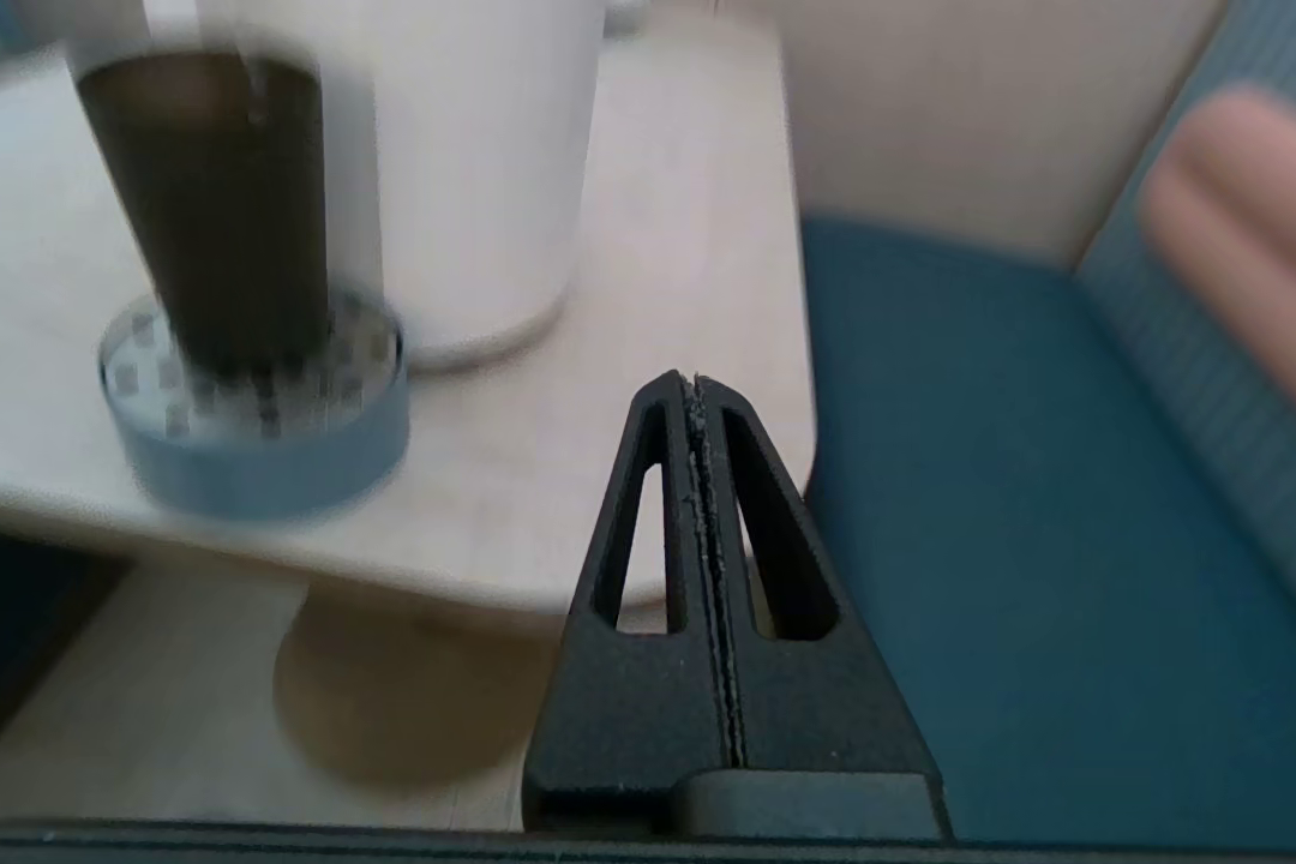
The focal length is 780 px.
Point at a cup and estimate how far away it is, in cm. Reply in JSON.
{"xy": [210, 208], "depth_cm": 26.5}
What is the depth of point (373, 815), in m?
0.918
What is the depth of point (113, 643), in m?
1.031
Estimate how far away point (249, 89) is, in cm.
29.7
